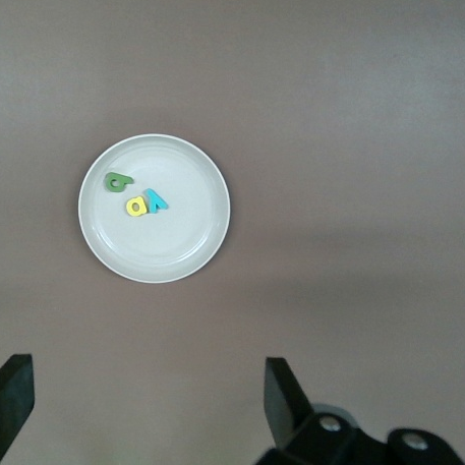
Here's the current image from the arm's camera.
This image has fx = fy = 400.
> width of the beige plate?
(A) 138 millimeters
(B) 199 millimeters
(B)
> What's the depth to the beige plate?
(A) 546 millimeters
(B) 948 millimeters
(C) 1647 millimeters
(A)
